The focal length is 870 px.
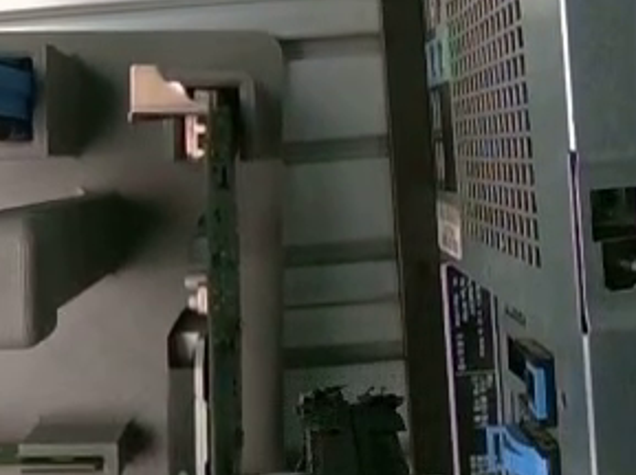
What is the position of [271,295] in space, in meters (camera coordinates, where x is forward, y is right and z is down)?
(0.332, -0.018, 0.022)

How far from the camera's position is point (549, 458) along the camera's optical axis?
196mm

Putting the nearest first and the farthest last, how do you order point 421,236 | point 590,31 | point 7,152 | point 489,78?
point 590,31
point 489,78
point 7,152
point 421,236

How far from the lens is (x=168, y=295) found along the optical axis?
332mm

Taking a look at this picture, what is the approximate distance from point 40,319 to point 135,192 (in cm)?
13.9

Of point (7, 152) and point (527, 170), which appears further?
point (7, 152)

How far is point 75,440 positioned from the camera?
0.32 metres

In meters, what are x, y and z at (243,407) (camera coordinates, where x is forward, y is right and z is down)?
(0.334, -0.029, 0.064)

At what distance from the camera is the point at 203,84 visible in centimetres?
28.3

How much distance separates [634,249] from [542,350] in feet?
0.13

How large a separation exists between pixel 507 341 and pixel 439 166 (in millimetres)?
68

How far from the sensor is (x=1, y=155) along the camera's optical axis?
0.29 meters

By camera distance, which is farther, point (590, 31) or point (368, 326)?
point (368, 326)

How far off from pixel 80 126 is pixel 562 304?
207 millimetres

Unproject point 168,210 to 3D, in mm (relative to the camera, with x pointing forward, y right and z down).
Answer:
(329, -57, -11)

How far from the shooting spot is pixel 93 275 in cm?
29.1

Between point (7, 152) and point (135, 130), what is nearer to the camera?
point (7, 152)

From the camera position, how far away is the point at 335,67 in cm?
32.9

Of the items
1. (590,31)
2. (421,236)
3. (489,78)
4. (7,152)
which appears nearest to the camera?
(590,31)

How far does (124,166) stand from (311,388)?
0.368 feet

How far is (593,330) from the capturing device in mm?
170

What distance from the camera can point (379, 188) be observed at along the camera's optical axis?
0.33 m

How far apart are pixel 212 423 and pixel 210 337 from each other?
0.085 ft
